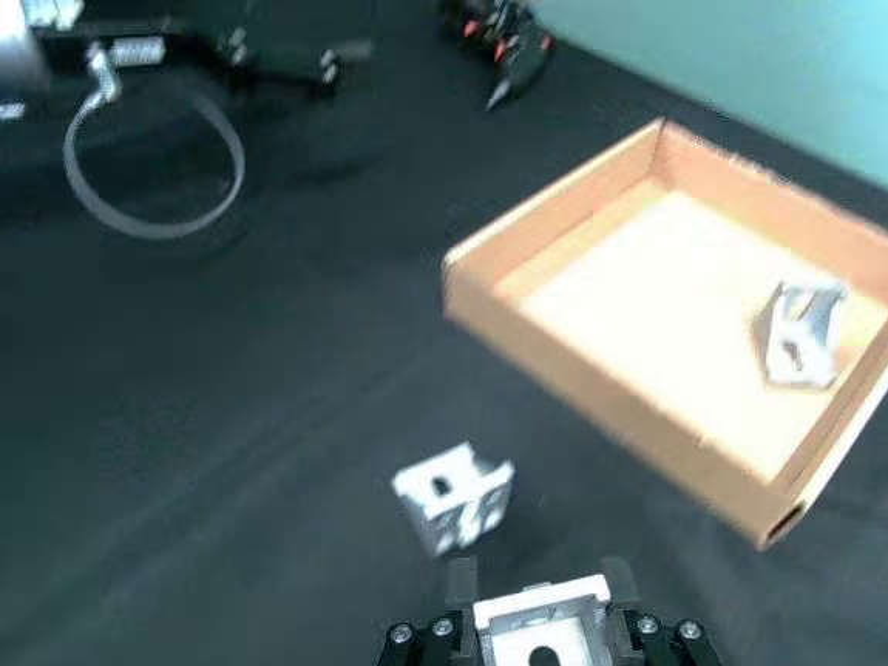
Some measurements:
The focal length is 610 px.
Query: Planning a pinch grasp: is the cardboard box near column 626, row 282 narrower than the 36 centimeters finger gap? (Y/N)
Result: Y
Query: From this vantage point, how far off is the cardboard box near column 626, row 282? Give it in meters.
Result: 0.363 meters, roughly.
